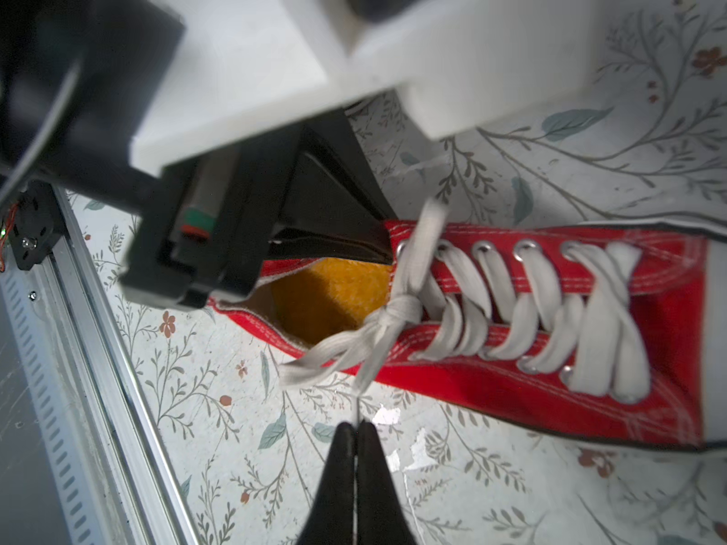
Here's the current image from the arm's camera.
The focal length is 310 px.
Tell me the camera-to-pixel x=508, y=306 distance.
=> 126 millimetres.
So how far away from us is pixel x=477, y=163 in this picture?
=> 178 millimetres.
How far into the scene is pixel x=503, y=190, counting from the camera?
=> 172 millimetres.
